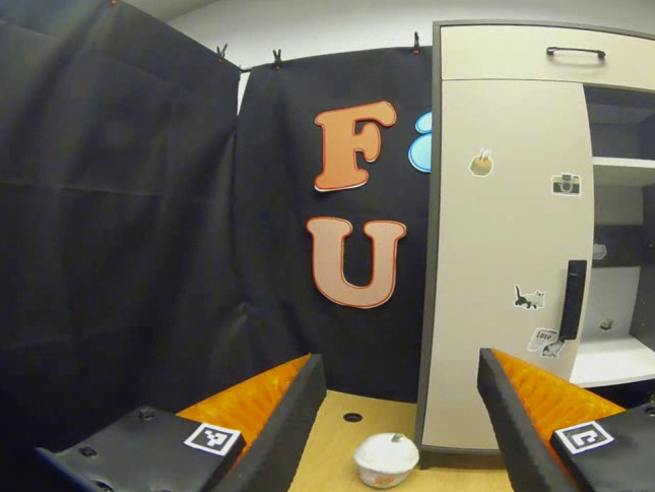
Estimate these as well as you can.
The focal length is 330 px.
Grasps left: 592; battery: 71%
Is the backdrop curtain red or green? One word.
Black

Guess how far the pale shoe cabinet at x=540, y=57 is from the lens.
It's about 38.7 cm away.

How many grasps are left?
592 grasps

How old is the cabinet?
I can't tell the cabinet's age from the photo.

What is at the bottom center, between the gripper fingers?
A small white rounded container

